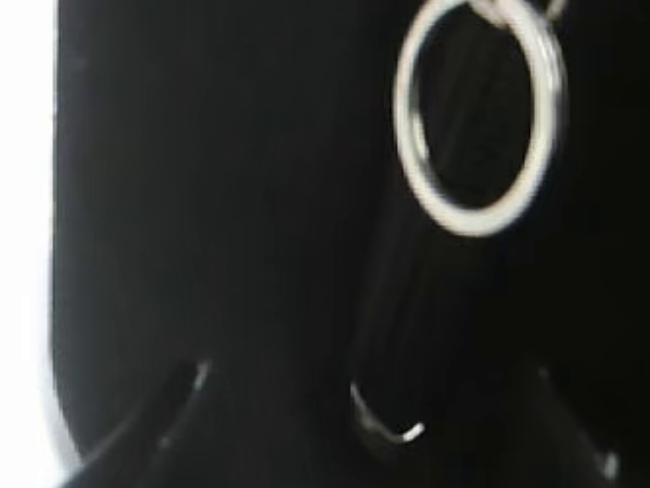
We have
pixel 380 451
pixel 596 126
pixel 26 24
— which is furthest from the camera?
pixel 26 24

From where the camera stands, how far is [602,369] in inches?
3.97

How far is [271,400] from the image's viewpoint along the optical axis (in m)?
0.134

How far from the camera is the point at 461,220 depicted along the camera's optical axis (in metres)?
0.095

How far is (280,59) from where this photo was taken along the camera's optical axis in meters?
0.112

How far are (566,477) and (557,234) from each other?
0.078ft

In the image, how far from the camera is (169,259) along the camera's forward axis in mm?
136

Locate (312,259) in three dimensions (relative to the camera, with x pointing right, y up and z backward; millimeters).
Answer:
(-2, -2, -123)

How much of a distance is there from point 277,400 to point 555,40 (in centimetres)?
6.9

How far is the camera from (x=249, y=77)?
0.377 feet

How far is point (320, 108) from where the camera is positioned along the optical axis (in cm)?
11.3

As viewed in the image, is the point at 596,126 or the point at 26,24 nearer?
the point at 596,126

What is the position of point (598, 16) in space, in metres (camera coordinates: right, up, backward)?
(0.024, 0.020, -0.082)

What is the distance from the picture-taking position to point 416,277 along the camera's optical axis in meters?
0.106

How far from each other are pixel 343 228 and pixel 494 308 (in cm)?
2.4

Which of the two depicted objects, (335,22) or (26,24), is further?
(26,24)

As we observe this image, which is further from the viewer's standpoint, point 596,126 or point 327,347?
point 327,347

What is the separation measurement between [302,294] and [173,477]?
4.0 cm

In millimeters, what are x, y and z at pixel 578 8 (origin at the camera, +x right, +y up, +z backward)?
(22, 20, -82)

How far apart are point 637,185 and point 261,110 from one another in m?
0.047

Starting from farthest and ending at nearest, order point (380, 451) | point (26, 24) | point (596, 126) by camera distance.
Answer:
point (26, 24) > point (380, 451) > point (596, 126)

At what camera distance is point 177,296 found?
13.9cm
